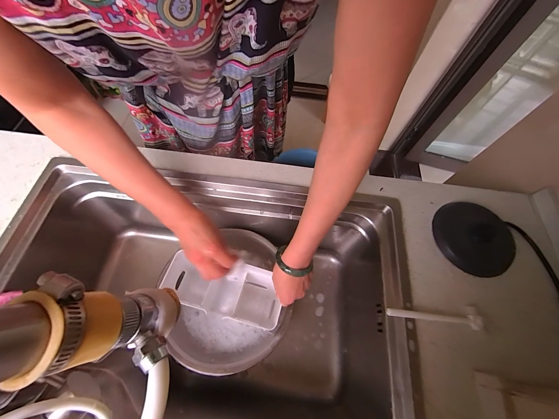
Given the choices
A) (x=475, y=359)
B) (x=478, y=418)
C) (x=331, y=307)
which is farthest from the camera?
(x=331, y=307)

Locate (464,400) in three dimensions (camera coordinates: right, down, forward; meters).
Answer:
(0.255, 0.265, 0.333)

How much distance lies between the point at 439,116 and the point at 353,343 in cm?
128.3

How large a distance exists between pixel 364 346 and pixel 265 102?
1.883 ft

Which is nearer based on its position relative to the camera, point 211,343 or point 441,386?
point 441,386

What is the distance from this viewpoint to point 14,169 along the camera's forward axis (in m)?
0.456

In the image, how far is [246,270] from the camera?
46.3cm

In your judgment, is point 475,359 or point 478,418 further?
point 475,359

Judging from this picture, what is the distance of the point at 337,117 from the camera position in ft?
0.936

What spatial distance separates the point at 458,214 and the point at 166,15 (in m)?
0.539

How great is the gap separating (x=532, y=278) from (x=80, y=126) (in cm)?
75.7

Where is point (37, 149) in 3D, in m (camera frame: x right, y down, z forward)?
(-0.477, -0.119, 0.474)

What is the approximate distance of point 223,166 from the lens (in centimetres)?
49.0

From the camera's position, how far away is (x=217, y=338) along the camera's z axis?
1.697 feet

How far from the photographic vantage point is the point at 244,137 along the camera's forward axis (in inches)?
21.08

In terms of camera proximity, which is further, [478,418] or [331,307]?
[331,307]

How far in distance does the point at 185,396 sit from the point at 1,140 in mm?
625

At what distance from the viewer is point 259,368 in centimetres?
54.4

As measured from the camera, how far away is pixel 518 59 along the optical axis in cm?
170.7

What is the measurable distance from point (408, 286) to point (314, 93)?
1639 mm

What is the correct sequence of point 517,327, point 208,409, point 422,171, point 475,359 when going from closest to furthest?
point 475,359 < point 517,327 < point 208,409 < point 422,171

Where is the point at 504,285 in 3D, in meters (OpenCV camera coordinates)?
(0.404, 0.137, 0.432)

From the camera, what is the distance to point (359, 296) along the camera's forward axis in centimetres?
55.2
